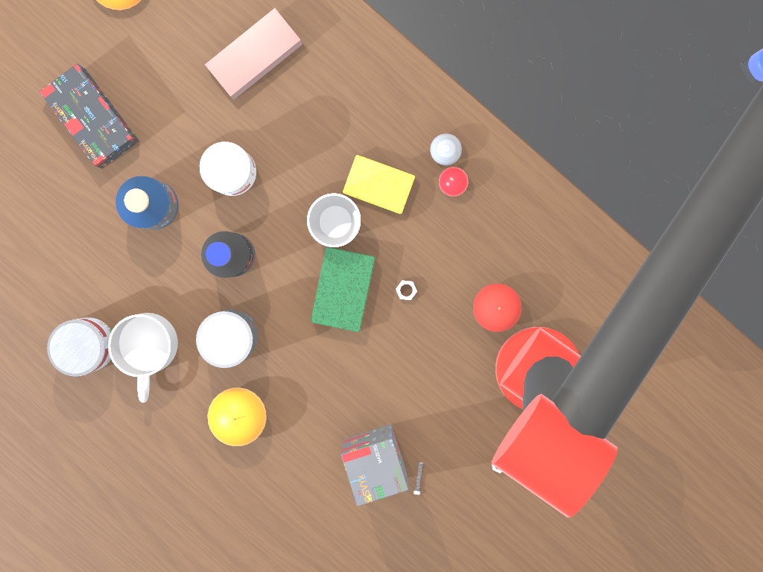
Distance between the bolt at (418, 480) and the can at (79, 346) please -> 0.49 m
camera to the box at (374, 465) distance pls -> 2.19 m
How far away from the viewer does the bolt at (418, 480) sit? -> 2.38 m
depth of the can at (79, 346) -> 2.27 m
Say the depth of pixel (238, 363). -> 2.28 m
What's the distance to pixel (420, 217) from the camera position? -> 2.38 m
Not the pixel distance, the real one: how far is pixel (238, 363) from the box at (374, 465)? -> 0.23 m
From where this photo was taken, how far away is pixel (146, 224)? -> 2.25 m
